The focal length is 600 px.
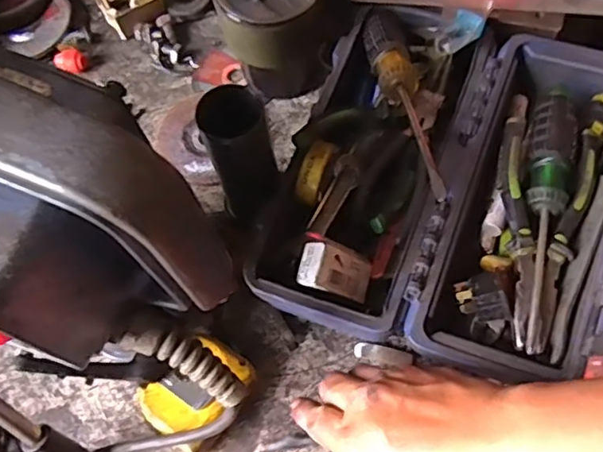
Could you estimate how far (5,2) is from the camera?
650 millimetres

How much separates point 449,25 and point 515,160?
0.448ft

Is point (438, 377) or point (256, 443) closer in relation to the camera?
point (438, 377)

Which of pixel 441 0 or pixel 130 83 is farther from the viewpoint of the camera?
pixel 130 83

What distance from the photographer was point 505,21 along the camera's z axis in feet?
1.594

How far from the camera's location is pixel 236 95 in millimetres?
419

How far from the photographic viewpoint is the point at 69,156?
0.199 meters

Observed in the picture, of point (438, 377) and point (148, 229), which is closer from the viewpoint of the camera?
point (148, 229)

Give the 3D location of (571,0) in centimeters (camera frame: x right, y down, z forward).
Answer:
(21.8, -18.2, 48.0)

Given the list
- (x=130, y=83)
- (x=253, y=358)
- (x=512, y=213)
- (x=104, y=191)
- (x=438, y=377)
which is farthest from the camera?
(x=130, y=83)

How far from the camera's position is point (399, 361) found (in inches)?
17.85

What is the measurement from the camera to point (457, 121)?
0.457 metres

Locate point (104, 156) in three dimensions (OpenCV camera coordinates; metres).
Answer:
(-0.063, -0.022, 0.202)

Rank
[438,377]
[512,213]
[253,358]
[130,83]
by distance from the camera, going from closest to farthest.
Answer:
[438,377]
[512,213]
[253,358]
[130,83]

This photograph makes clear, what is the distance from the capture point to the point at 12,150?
19.7 cm

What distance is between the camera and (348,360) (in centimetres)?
46.1

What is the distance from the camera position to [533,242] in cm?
40.8

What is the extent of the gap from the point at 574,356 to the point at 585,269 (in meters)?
0.064

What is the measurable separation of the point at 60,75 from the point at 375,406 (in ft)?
0.754

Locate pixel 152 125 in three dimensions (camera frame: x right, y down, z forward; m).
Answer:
(-0.136, -0.092, 0.570)

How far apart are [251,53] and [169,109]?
105 millimetres

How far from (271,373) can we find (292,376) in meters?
0.016

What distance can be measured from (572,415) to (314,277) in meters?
0.188
